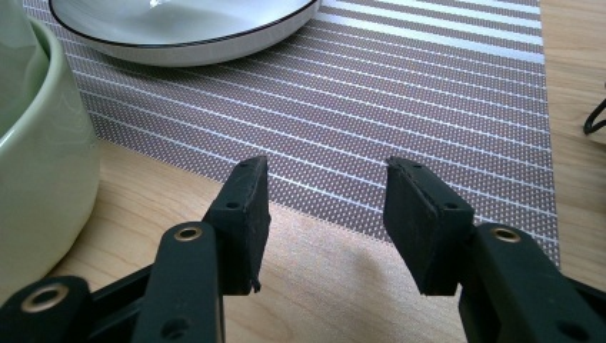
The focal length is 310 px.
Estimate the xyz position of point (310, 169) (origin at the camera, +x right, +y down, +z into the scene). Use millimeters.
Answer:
(4, -1, 145)

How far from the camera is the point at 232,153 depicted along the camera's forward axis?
0.499 feet

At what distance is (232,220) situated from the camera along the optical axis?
70mm

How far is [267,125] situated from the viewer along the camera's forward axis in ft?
0.535

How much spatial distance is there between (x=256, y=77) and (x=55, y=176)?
12.1 cm

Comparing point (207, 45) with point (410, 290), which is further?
point (207, 45)

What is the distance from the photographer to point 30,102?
0.266 ft

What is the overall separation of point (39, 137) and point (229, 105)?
10.0 centimetres

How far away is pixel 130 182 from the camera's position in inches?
5.63

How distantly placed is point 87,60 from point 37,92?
5.64 inches

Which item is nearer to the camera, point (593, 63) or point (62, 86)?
point (62, 86)

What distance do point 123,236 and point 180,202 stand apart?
2.6 centimetres

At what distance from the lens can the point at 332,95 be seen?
0.579 feet

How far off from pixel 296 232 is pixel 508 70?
16.6cm

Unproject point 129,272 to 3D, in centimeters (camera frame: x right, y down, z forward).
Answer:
(-6.6, 3.8, 11.8)

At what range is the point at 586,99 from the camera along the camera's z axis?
0.172 m

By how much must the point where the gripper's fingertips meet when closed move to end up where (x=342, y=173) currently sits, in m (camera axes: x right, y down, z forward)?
(0.010, -0.006, 0.032)

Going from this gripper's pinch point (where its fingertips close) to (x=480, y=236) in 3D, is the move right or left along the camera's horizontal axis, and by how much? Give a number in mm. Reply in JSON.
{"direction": "right", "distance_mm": 30}

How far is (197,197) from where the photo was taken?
137mm

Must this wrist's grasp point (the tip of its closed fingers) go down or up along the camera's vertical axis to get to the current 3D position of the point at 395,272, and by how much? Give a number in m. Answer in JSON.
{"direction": "down", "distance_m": 0.031}

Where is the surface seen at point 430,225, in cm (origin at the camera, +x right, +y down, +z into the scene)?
(3.1, 1.3, 7.4)

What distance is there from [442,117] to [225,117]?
4.56 inches

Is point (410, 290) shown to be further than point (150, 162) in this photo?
No

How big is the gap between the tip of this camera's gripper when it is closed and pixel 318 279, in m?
0.034

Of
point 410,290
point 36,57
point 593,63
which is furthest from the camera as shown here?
point 593,63

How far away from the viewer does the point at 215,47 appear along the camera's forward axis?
15.8 centimetres

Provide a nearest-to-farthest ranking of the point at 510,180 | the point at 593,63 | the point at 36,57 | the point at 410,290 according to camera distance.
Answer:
the point at 36,57 → the point at 410,290 → the point at 510,180 → the point at 593,63
